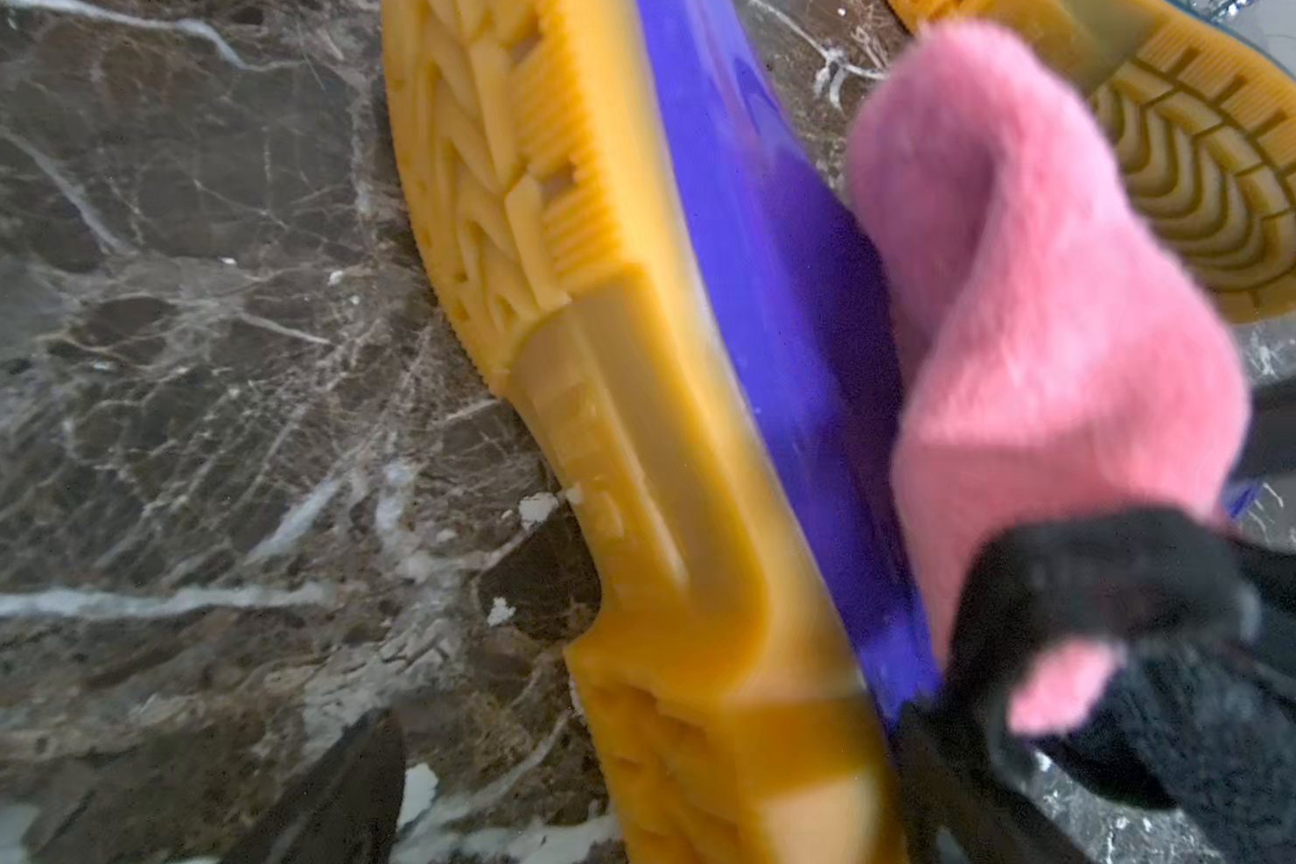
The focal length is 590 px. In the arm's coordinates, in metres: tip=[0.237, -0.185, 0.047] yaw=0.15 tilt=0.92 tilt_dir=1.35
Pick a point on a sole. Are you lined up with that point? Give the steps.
Sole: at (1243, 170)
Going straight down, the gripper lands at: (643, 740)
Gap right in the picture ~ 0.236 m
Gap up in the picture ~ 0.172 m
Picture right, in the arm's axes = (cos(yaw), sin(yaw)) = (cos(0.15), sin(0.15)) = (0.989, 0.149)
Picture up, in the arm's axes = (-sin(yaw), cos(yaw)) = (-0.149, 0.989)
Move = gap right * picture right + gap up * picture up = 0.236 * (0.989, 0.149) + 0.172 * (-0.149, 0.989) = (0.208, 0.205) m
Target = tip + move = (0.237, -0.185) + (0.208, 0.205) = (0.445, 0.020) m
Distance to move = sqrt(0.208**2 + 0.205**2) = 0.292 m
Lined up (within 0.02 m)? 0.292 >= 0.02, so no
